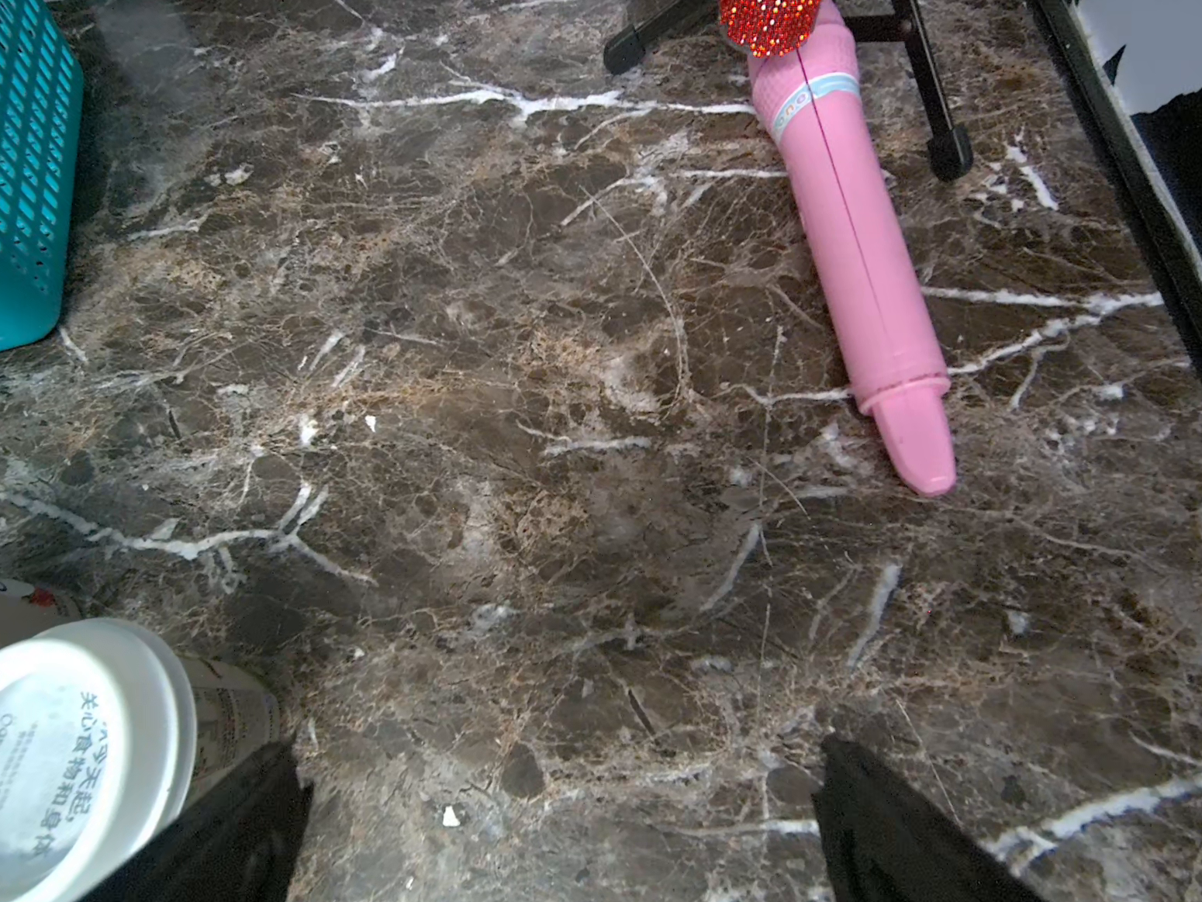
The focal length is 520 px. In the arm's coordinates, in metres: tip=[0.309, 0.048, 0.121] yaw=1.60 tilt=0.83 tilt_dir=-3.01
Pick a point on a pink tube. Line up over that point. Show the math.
Pink tube: at (806, 84)
Spot straight below the gripper: (587, 718)
Error right in the image ≈ 0.105 m
Error up in the image ≈ 0.249 m
Image right, in the arm's axes = (cos(yaw), sin(yaw)) = (cos(1.60), sin(1.60)) = (-0.029, 1.000)
Image up, in the arm's axes = (-sin(yaw), cos(yaw)) = (-1.000, -0.029)
Move = error right × image right + error up × image up = 0.105 × (-0.029, 1.000) + 0.249 × (-1.000, -0.029) = (-0.252, 0.098) m
New position = tip + move = (0.309, 0.048) + (-0.252, 0.098) = (0.057, 0.146) m
Distance to move = √((-0.252)² + 0.098²) = 0.270 m
Lined up to begin with (within 0.02 m)? 0.270 ≥ 0.02, so no
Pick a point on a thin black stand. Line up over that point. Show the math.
Thin black stand: at (951, 152)
Spot straight below the gripper: (587, 718)
Error right in the image ≈ 0.178 m
Error up in the image ≈ 0.234 m
Image right, in the arm's axes = (cos(yaw), sin(yaw)) = (cos(1.60), sin(1.60)) = (-0.029, 1.000)
Image up, in the arm's axes = (-sin(yaw), cos(yaw)) = (-1.000, -0.029)
Move = error right × image right + error up × image up = 0.178 × (-0.029, 1.000) + 0.234 × (-1.000, -0.029) = (-0.239, 0.171) m
New position = tip + move = (0.309, 0.048) + (-0.239, 0.171) = (0.070, 0.219) m
Distance to move = √((-0.239)² + 0.171²) = 0.294 m
Lined up to begin with (within 0.02 m)? 0.294 ≥ 0.02, so no
